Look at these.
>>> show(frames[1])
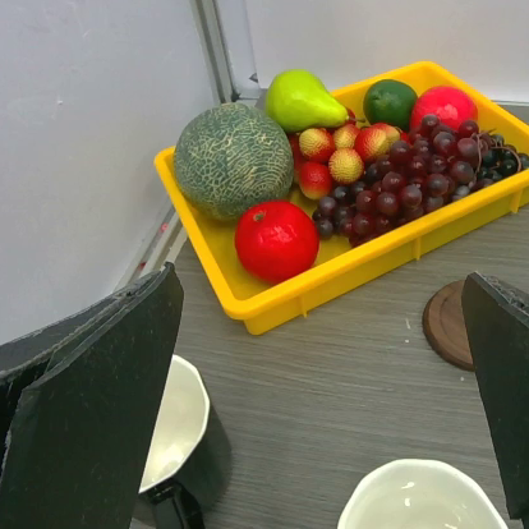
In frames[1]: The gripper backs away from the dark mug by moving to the right.
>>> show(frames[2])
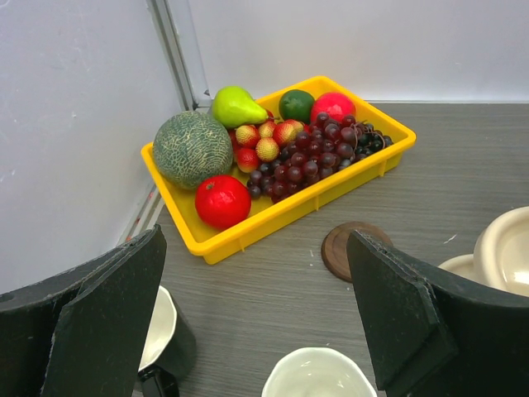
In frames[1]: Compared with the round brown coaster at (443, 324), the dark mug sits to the left in the photo.
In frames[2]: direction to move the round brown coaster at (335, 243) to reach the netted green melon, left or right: left
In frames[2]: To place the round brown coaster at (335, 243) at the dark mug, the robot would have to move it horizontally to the left in the image.
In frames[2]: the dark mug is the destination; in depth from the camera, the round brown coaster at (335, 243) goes closer
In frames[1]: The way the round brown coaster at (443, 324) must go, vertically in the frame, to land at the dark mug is down.
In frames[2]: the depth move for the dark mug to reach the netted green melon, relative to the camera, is farther
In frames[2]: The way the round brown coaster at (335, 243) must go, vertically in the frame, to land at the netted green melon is up.
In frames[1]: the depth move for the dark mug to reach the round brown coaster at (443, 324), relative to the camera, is farther
